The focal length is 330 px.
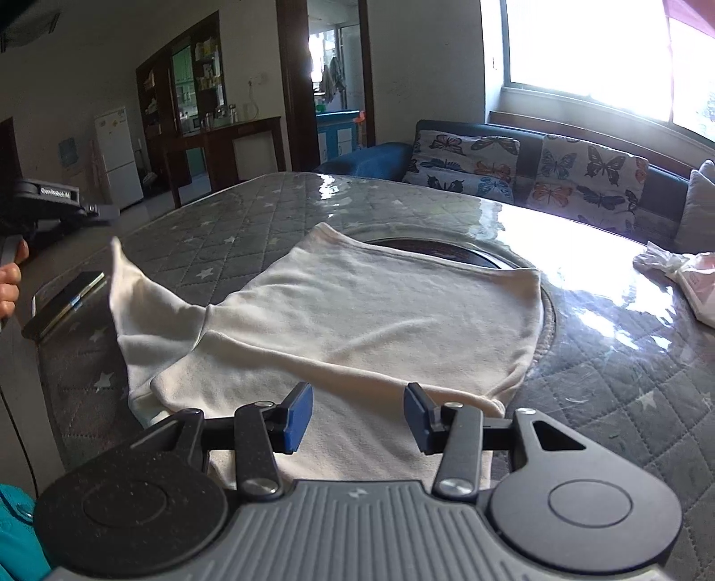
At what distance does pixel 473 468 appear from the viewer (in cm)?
6.2

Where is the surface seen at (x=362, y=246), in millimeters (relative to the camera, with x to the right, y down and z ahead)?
(6, -80, 413)

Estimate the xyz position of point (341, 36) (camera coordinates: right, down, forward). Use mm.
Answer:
(-210, -3539, 3220)

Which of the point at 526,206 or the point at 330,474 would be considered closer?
the point at 330,474

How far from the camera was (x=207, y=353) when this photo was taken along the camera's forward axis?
0.247 metres

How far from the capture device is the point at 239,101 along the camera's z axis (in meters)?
2.609

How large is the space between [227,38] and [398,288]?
3.511m

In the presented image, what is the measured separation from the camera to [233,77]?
8.175ft

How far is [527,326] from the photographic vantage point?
275 mm

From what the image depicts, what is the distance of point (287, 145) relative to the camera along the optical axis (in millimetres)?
2682

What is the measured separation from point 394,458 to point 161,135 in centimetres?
509.1

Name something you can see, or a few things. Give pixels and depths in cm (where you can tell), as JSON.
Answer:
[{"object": "butterfly-print sofa", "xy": [531, 172], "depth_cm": 153.5}, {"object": "grey quilted mattress", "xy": [223, 233], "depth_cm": 49.9}, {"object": "cream long-sleeved garment", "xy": [380, 313], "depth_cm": 30.5}, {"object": "dark phone", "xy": [67, 300]}]

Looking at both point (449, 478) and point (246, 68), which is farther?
point (246, 68)

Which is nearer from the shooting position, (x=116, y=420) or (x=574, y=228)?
(x=116, y=420)

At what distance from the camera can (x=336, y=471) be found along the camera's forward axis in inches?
6.95

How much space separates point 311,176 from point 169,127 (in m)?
4.337

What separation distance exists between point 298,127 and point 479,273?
110.08 inches

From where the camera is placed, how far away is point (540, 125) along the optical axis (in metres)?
1.662
